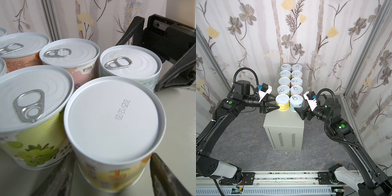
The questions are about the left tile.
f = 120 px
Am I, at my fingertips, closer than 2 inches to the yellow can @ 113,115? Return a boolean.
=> true
